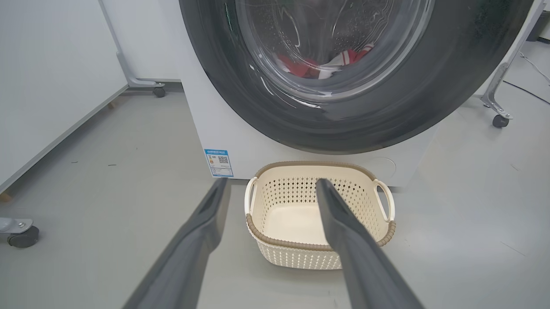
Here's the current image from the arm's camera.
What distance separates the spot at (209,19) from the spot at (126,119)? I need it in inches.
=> 34.2 inches.
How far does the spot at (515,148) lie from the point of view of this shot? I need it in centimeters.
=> 79.1 centimeters.
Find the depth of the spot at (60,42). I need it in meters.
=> 0.778 meters.
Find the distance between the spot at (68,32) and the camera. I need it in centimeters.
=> 81.0 centimeters.
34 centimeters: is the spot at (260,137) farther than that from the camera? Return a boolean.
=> True
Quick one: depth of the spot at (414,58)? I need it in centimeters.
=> 36.1 centimeters.
